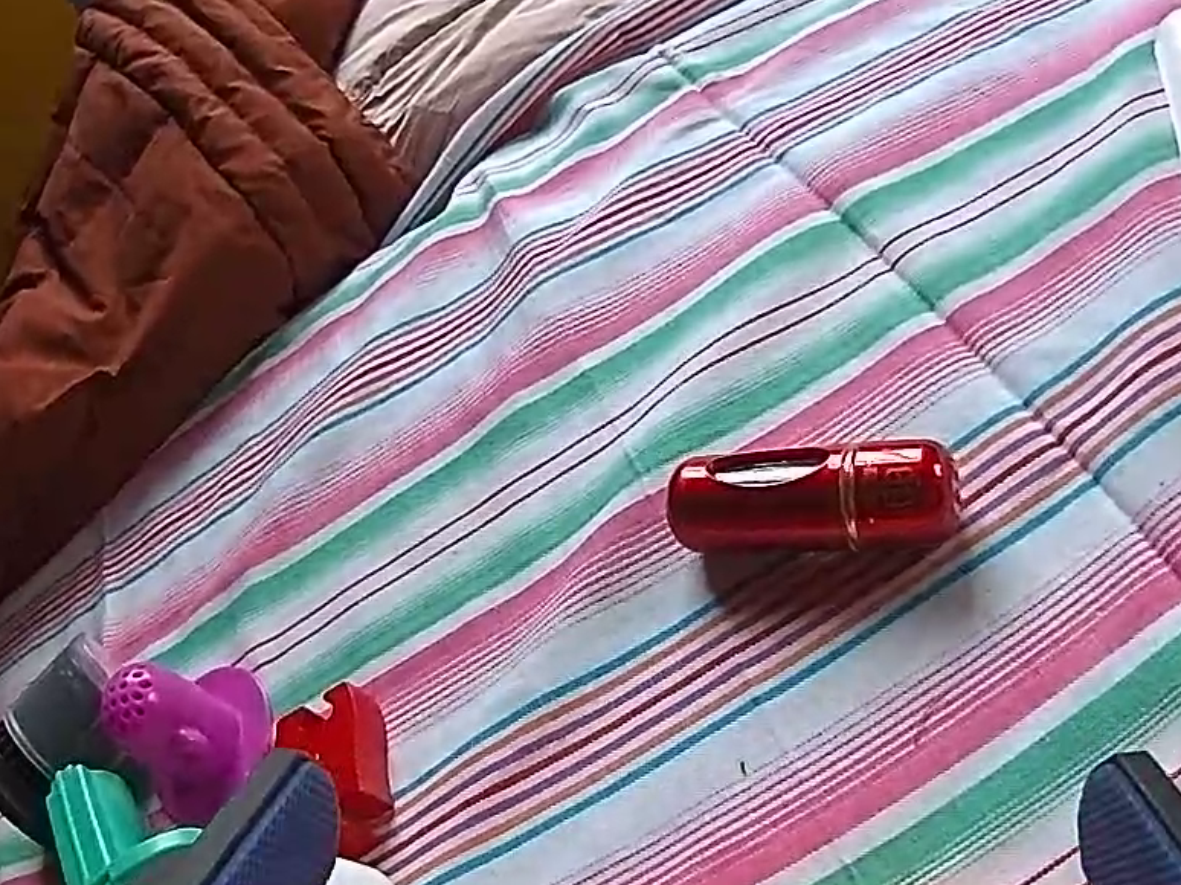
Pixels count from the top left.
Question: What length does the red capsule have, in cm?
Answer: 7.3

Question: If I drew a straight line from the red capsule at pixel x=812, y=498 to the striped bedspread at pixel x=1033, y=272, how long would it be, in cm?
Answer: 10.8

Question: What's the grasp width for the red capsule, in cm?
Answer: 2.6

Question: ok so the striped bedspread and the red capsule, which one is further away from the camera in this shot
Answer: striped bedspread

